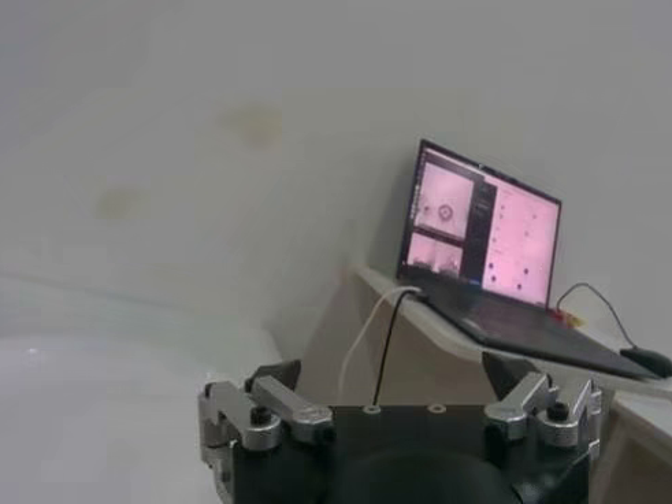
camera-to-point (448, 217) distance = 81.8 cm.
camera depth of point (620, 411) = 103.4 cm.
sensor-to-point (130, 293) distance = 73.2 cm.
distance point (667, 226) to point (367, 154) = 80.6 cm.
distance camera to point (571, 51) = 89.7 cm.
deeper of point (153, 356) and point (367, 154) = Point (367, 154).
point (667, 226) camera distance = 104.9 cm.
